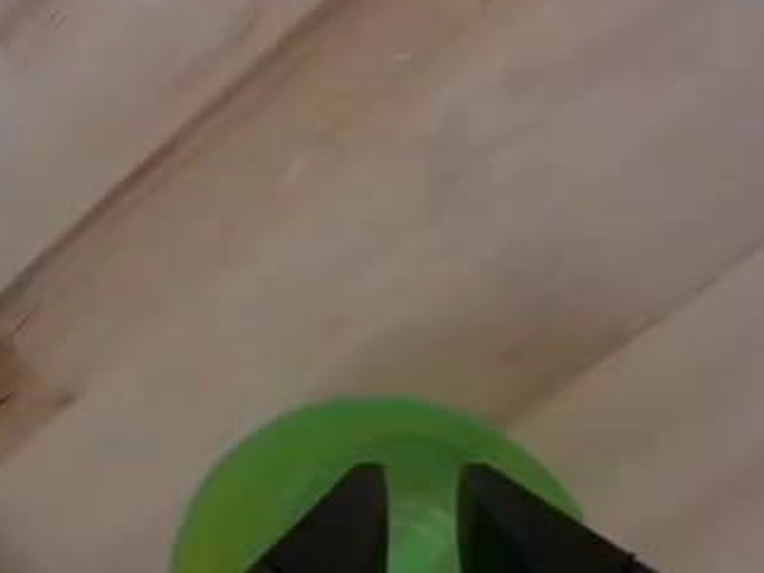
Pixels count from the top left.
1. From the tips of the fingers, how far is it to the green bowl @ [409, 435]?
5.5 inches.
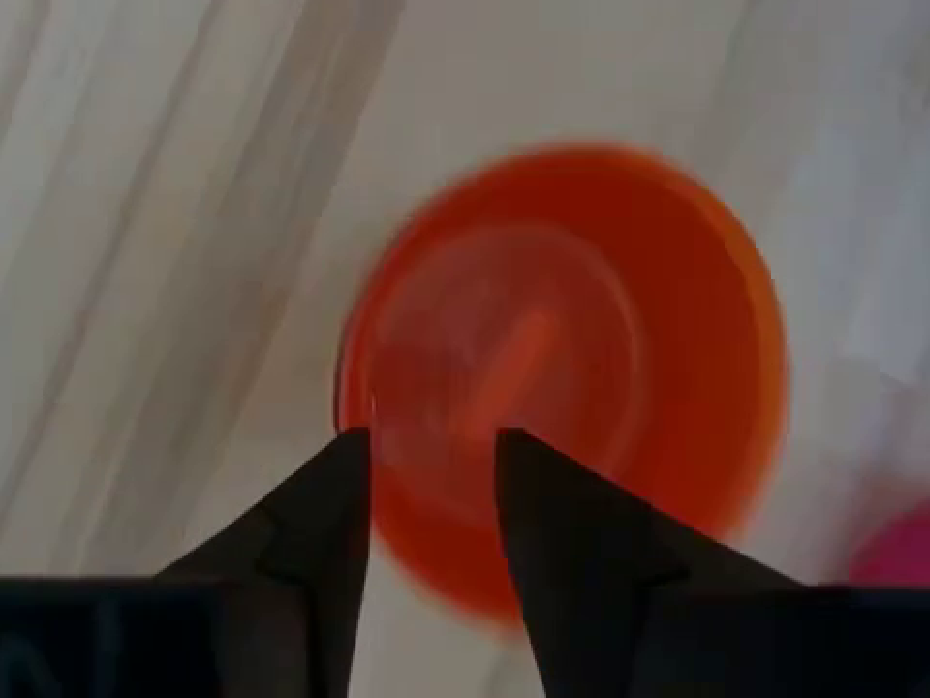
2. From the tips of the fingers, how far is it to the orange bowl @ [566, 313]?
3.8 inches.
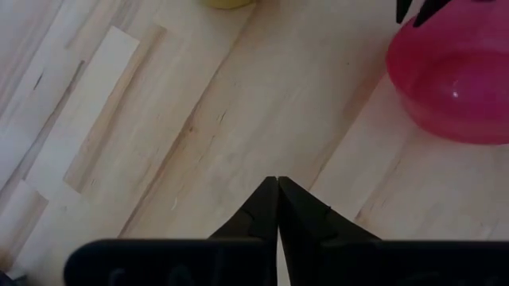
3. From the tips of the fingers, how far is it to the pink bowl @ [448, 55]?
8.3 inches.
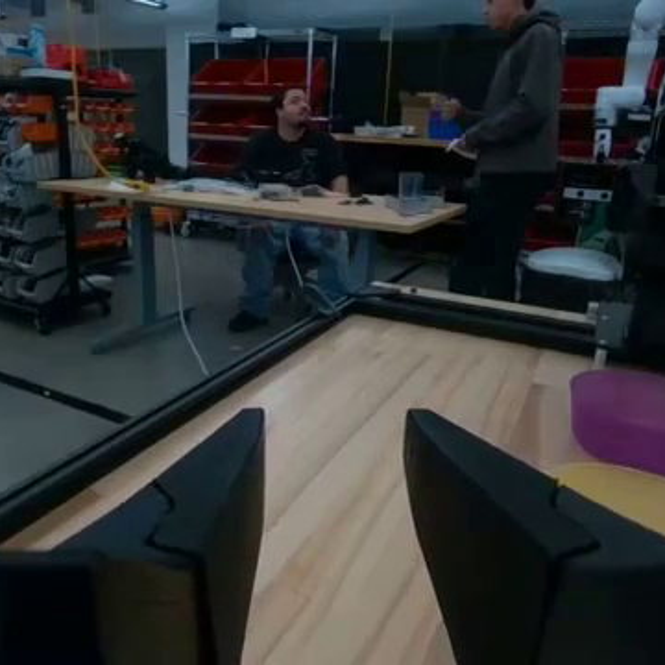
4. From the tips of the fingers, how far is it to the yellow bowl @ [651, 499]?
13.7 inches.
